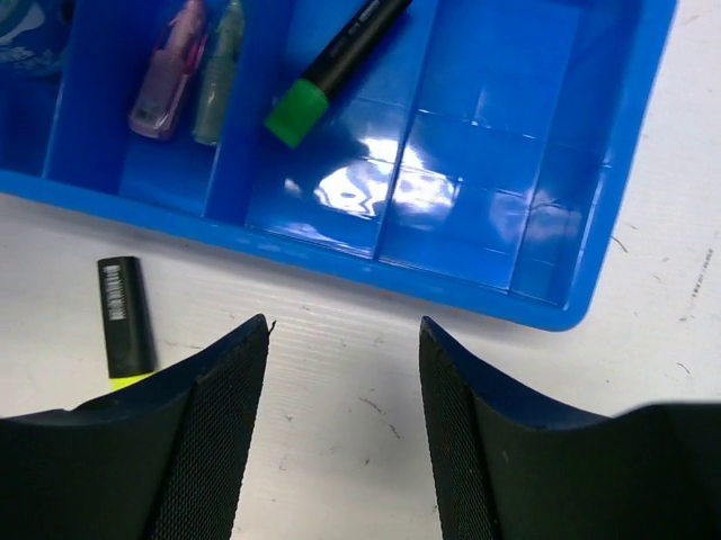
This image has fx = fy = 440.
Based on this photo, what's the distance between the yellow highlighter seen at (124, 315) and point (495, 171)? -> 235 mm.
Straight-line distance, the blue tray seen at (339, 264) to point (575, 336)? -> 159 mm.
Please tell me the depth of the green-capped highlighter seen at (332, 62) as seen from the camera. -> 238 mm.
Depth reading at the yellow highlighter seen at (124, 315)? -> 262 mm.
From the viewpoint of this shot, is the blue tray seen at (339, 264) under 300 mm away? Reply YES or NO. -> YES.
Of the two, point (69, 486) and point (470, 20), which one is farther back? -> Point (470, 20).
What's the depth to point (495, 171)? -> 254 mm.
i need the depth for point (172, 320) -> 273 mm.
